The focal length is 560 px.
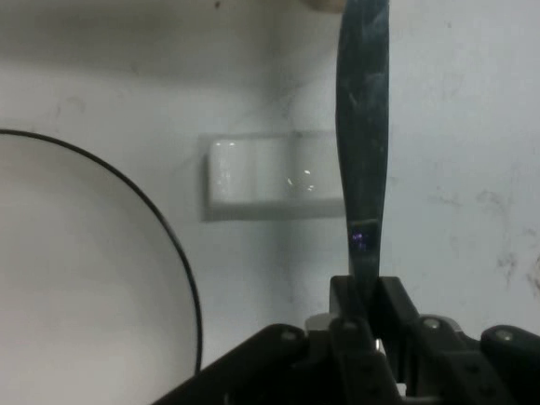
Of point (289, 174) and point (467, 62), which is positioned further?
point (467, 62)

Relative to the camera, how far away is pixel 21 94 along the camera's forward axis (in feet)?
0.904

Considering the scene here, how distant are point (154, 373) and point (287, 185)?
0.337ft

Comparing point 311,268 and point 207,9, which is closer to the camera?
point 311,268

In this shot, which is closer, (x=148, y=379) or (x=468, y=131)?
(x=148, y=379)

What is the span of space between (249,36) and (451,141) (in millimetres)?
113

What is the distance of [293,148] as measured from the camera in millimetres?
258

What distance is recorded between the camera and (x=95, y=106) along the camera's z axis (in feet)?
0.904

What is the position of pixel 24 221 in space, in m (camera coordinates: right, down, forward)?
(-0.113, 0.009, 0.263)

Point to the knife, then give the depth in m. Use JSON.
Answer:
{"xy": [362, 141], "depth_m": 0.173}

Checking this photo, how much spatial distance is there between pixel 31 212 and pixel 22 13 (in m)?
0.101

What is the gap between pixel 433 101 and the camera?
0.279m

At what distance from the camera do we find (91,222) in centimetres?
26.3

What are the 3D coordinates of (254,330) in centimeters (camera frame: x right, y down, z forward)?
(-0.7, 5.9, 25.8)

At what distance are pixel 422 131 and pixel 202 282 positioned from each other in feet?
0.422

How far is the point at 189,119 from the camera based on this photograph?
275mm

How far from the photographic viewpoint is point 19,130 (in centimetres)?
24.8

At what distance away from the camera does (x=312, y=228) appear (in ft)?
0.875

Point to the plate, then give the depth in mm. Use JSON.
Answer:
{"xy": [68, 290], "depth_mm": 257}
